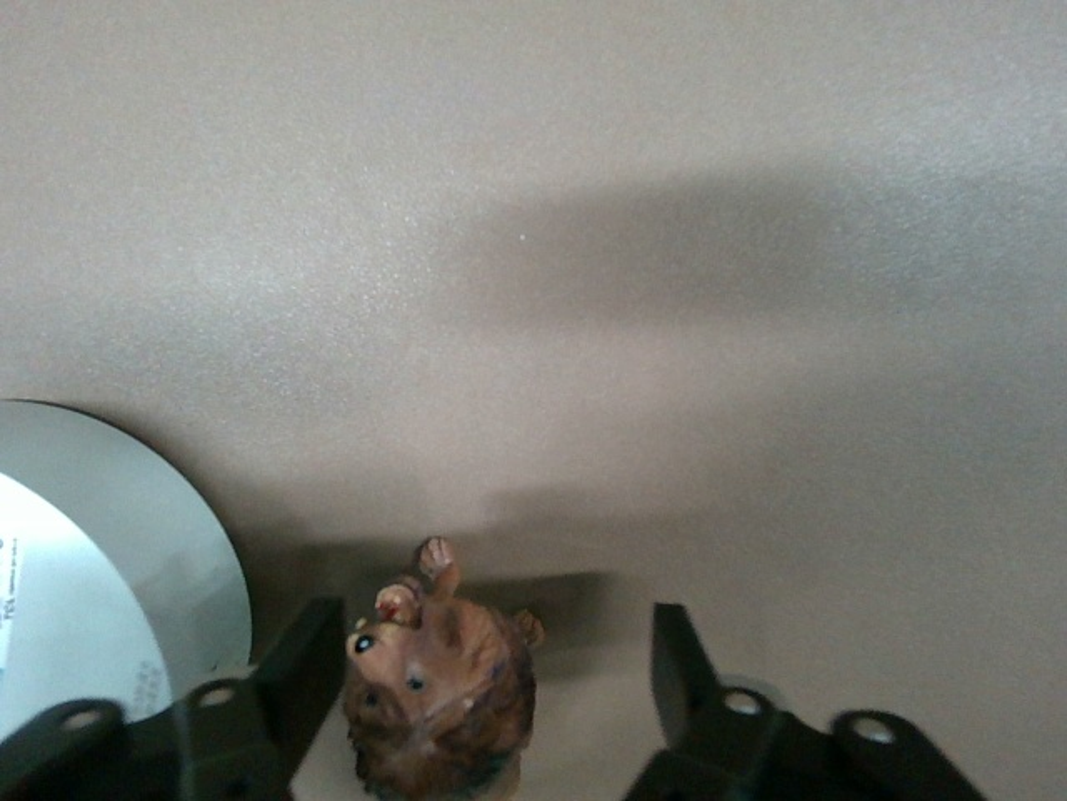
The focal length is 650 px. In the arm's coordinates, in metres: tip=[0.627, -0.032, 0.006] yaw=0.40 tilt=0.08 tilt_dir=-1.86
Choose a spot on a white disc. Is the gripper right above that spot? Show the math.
White disc: at (102, 566)
Going straight down, the gripper lands at: (500, 642)
Gap right in the picture ≈ -0.080 m
Gap up in the picture ≈ 0.035 m
Picture right, in the arm's axes = (cos(yaw), sin(yaw)) = (cos(0.40), sin(0.40)) = (0.921, 0.389)
Picture up, in the arm's axes = (-sin(yaw), cos(yaw)) = (-0.389, 0.921)
Move = gap right · picture right + gap up · picture up = -0.080 · (0.921, 0.389) + 0.035 · (-0.389, 0.921) = (-0.087, 0.001) m
Target = tip + move = (0.627, -0.032) + (-0.087, 0.001) = (0.540, -0.031) m
Length of the move = √((-0.087)² + 0.001²) = 0.087 m
Lined up (within 0.02 m)? 0.087 ≥ 0.02, so no
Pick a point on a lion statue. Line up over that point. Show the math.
Lion statue: at (442, 693)
Going straight down, the gripper lands at: (500, 642)
Gap right in the picture ≈ -0.002 m
Gap up in the picture ≈ 0.024 m, ignoring height (the point only appears below the landing spot because of the viewpoint)
Picture right, in the arm's axes = (cos(yaw), sin(yaw)) = (cos(0.40), sin(0.40)) = (0.921, 0.389)
Picture up, in the arm's axes = (-sin(yaw), cos(yaw)) = (-0.389, 0.921)
Move = gap right · picture right + gap up · picture up = -0.002 · (0.921, 0.389) + 0.024 · (-0.389, 0.921) = (-0.011, 0.021) m
Target = tip + move = (0.627, -0.032) + (-0.011, 0.021) = (0.616, -0.011) m
Length of the move = √((-0.011)² + 0.021²) = 0.024 m
Lined up before the move (within 0.02 m)? 0.024 ≥ 0.02, so no
